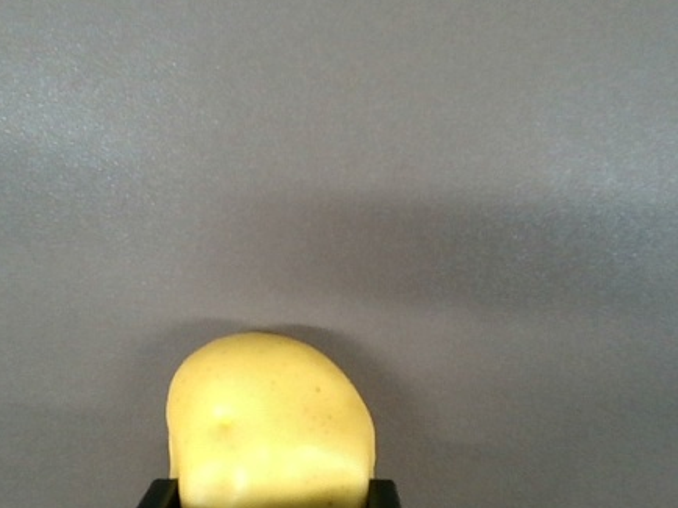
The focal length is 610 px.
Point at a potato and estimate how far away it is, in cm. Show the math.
Position in the image: (267, 446)
Edges: (181, 507), (366, 503)
Apparent span = √((366 − 181)² + (507 − 503)²) = 185 px
Real span ≈ 4.5 cm
Depth = focal length × real span / apparent span = 610 × 4.5 / 185 = 14.8 cm
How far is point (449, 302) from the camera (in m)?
0.174
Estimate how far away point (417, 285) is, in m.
0.173
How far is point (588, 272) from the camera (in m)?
0.171
